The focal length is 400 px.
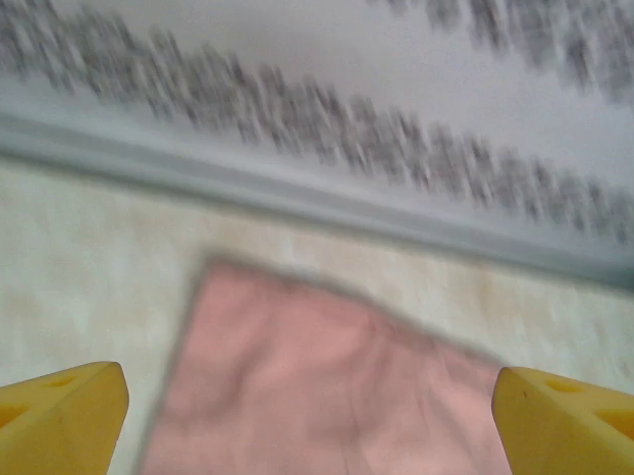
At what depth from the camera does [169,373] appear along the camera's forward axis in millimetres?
253

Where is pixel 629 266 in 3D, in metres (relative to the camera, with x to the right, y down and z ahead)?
(0.359, 0.033, 0.464)

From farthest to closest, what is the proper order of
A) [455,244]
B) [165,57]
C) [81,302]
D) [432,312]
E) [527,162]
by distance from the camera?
[455,244]
[432,312]
[527,162]
[81,302]
[165,57]

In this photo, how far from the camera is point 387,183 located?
33.5 centimetres

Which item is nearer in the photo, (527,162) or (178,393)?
(178,393)

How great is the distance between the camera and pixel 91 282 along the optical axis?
0.25 m

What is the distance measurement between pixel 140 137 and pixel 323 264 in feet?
0.55

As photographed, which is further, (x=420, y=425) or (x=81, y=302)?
(x=420, y=425)

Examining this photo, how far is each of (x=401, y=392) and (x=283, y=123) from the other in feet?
0.72

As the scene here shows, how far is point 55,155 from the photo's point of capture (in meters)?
0.27

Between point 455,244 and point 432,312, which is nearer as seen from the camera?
point 432,312

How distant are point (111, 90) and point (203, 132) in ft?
0.20

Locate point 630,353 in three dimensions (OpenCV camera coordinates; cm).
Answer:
(33.1, 12.2, 42.6)

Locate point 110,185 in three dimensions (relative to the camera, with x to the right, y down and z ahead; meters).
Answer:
(-0.144, -0.037, 0.274)

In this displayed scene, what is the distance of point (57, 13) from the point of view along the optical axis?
19.5 cm

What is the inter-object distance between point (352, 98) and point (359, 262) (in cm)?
13.9

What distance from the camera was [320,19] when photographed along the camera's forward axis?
0.630 feet

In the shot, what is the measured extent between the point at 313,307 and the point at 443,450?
0.15m

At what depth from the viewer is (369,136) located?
27.6 cm

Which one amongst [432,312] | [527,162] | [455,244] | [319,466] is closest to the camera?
[319,466]

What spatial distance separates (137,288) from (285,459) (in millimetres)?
150

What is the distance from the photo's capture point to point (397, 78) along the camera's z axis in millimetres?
226

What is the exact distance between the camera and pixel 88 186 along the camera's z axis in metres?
0.27
